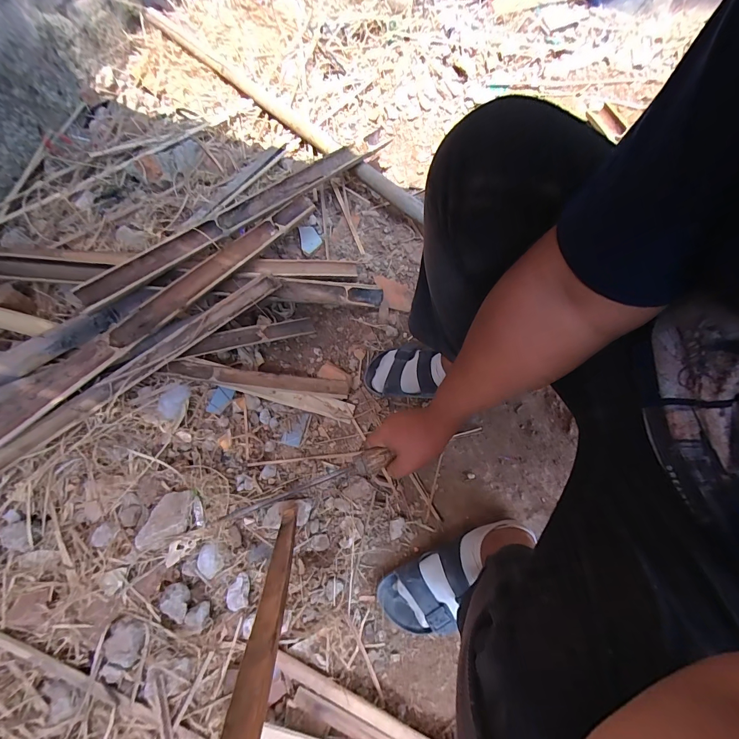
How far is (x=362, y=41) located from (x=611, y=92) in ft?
2.90

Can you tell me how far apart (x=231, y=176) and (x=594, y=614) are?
109.3 centimetres

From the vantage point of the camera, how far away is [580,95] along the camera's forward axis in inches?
44.59

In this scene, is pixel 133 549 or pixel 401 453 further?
pixel 133 549

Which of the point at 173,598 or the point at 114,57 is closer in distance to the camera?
the point at 173,598

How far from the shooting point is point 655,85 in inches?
46.36

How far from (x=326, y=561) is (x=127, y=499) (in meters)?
0.38

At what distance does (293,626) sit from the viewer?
559 millimetres

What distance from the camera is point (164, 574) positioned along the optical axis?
2.012 ft

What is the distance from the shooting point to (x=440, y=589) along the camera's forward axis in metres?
0.54

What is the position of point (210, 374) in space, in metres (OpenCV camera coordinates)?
(-0.323, 0.011, 0.700)

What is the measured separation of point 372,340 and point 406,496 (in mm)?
325

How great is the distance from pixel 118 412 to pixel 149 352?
0.13m

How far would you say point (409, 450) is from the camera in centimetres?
45.2

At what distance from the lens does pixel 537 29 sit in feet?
4.11

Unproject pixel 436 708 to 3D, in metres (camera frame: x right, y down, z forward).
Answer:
(0.105, 0.527, 0.537)

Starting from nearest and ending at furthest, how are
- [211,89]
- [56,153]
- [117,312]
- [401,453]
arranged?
[401,453] → [117,312] → [56,153] → [211,89]

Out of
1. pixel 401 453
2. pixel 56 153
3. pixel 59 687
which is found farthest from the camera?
pixel 56 153

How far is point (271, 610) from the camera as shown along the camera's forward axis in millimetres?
316

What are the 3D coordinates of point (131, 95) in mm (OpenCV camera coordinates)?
(-811, -935, 1176)

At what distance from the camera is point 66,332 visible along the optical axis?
26.95 inches

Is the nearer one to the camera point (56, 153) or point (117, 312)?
point (117, 312)

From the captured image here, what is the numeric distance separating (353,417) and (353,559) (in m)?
0.25
